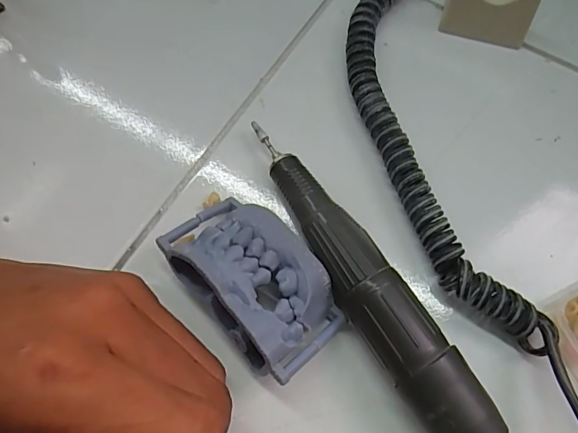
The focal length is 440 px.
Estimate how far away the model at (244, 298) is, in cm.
19.1
